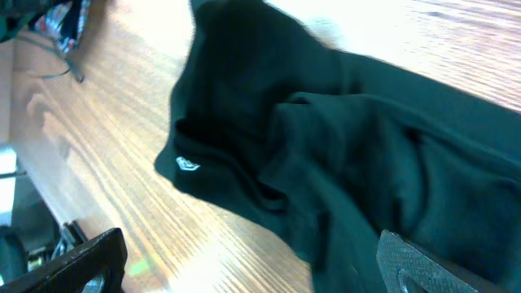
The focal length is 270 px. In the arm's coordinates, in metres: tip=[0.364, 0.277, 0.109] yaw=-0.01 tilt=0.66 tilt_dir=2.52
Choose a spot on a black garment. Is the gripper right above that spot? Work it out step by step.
Black garment: at (366, 163)
Where the gripper would land: (345, 184)
Gap right in the image ≈ 0.018 m
Gap up in the image ≈ 0.019 m
Image right, in the arm's axes = (cos(yaw), sin(yaw)) = (cos(-0.01), sin(-0.01)) = (1.000, -0.010)
Image up, in the arm's axes = (-sin(yaw), cos(yaw)) = (0.010, 1.000)
Move = gap right * image right + gap up * image up = 0.018 * (1.000, -0.010) + 0.019 * (0.010, 1.000) = (0.018, 0.019) m
New position = tip + move = (0.364, 0.277) + (0.018, 0.019) = (0.382, 0.296) m
Length of the move = sqrt(0.018^2 + 0.019^2) = 0.026 m
Lined up (within 0.02 m)? 0.026 >= 0.02, so no
